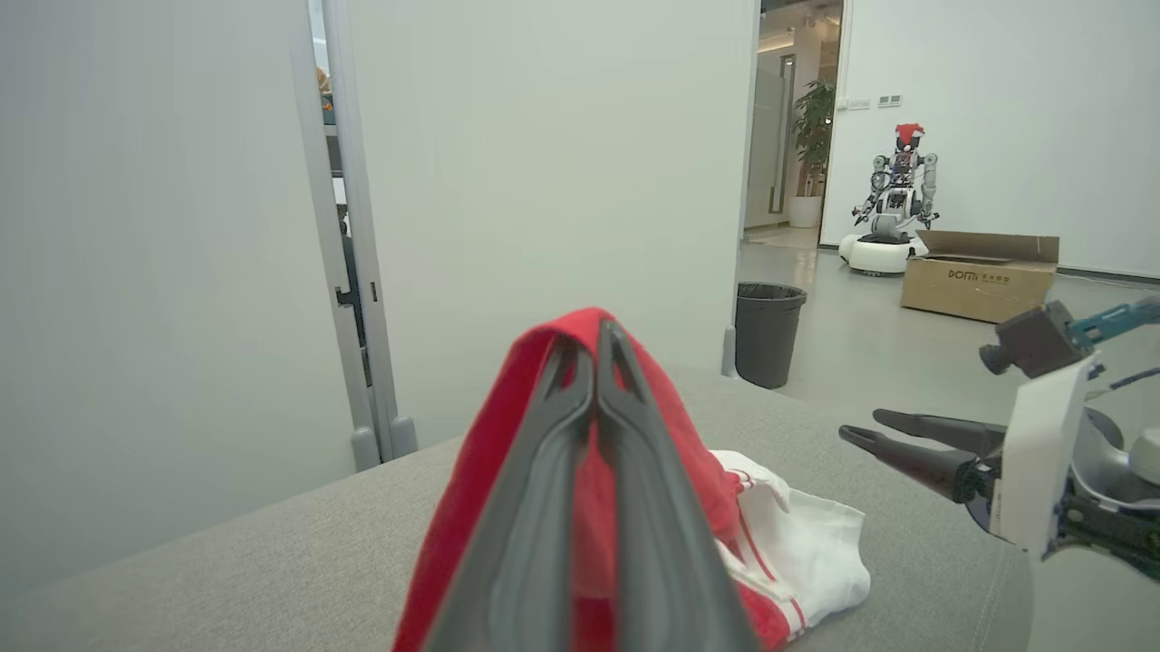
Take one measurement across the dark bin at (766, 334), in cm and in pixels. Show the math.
Physical size ≈ 21.2 cm
Opposite edges: (733, 328), (794, 340)
Apparent size = √((794 - 733)² + (340 - 328)²) = 62 px
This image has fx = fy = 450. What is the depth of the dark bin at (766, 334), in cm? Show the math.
Depth = focal length · physical size / apparent size = 450 · 21.2 / 62 = 153.9 cm
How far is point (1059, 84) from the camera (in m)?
2.822
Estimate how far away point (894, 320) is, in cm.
233.8
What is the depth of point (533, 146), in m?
0.915
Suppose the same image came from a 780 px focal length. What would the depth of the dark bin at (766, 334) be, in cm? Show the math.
Depth = focal length · physical size / apparent size = 780 · 21.2 / 62 = 266.7 cm
